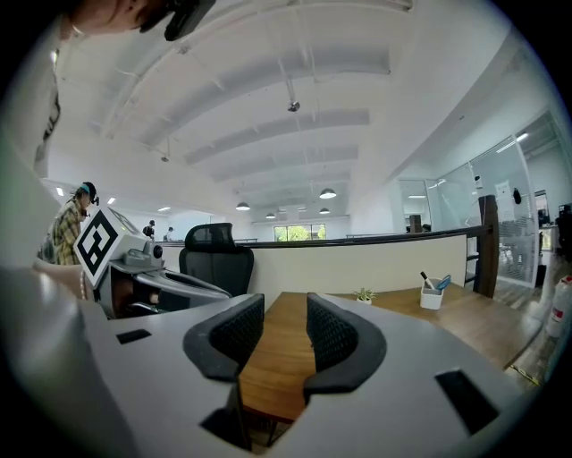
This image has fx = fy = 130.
**Question:** Tell me the distance from the viewpoint to point (222,172). Report lengths in m.
**Answer:** About 4.5 m

**Question:** Given point (195,302) and point (241,260), return the one farther from the camera.
**Answer:** Point (241,260)

**Question:** Is a small plant visible?
**Answer:** Yes

